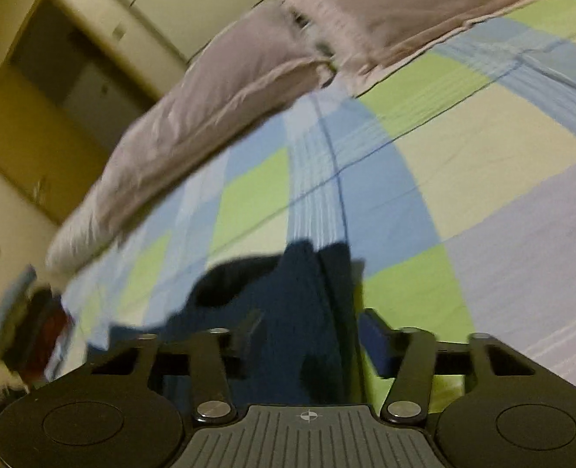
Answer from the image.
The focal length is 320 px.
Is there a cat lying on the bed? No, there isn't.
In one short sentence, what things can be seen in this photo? A bed with a checked cover, pillows, dark blue fabric and a black gripper are in view.
Distance of the surface at (286,19) from the lens? about 0.655 m
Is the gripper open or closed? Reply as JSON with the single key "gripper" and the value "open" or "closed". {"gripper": "open"}
Depth to the surface at (99,186), please. about 0.789 m
